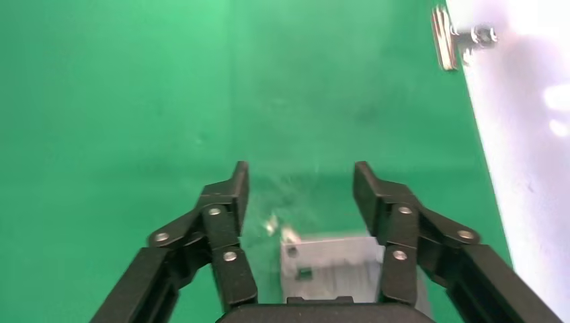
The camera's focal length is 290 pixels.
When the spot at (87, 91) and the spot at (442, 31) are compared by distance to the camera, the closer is the spot at (87, 91).
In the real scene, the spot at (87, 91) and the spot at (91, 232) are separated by 12.2 cm, point to point.
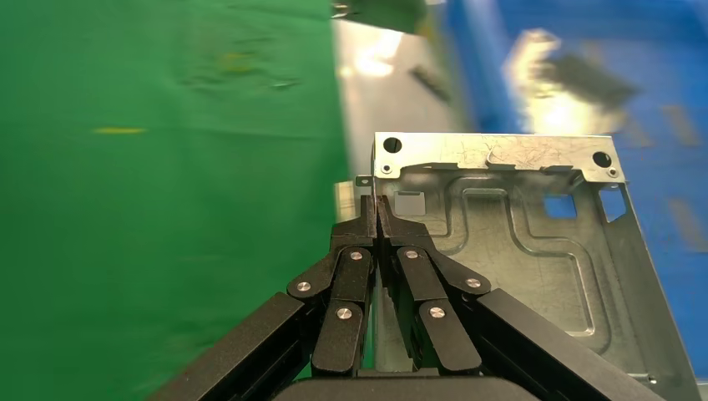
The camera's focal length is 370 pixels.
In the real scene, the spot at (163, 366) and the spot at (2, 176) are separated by 27.9 cm, point to point.
